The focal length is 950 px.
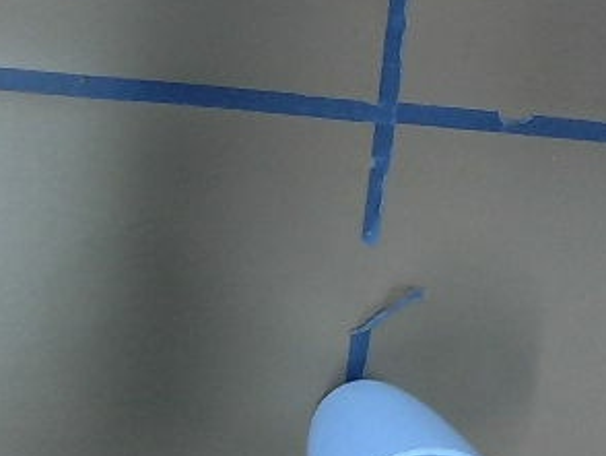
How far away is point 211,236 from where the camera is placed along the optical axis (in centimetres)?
46.8

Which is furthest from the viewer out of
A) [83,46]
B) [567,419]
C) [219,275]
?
[567,419]

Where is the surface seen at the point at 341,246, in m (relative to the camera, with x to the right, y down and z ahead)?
(0.019, 0.009, 0.480)

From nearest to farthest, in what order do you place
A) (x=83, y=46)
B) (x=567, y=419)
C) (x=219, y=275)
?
(x=83, y=46), (x=219, y=275), (x=567, y=419)

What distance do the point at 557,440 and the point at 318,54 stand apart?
243 millimetres

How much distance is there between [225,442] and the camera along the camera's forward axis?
0.493m

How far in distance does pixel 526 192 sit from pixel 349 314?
0.358 ft

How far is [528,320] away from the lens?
1.652 feet

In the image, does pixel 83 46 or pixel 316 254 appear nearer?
pixel 83 46

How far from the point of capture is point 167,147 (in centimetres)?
45.5

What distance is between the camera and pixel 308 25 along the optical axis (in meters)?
0.453

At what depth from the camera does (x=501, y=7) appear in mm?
465

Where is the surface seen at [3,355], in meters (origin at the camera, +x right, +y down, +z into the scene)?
(-0.147, 0.062, 0.465)

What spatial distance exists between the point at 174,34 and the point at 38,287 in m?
0.139

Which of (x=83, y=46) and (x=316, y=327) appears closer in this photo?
(x=83, y=46)

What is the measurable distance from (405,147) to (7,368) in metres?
0.224

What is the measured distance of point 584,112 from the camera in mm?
484

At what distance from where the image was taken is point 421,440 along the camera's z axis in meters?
0.399

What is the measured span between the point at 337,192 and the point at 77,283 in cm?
13.5

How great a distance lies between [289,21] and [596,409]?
0.263 m

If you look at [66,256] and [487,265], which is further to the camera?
[487,265]

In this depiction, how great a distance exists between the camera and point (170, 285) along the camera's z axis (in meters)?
0.471

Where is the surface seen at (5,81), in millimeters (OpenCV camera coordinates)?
(-139, -68, 436)
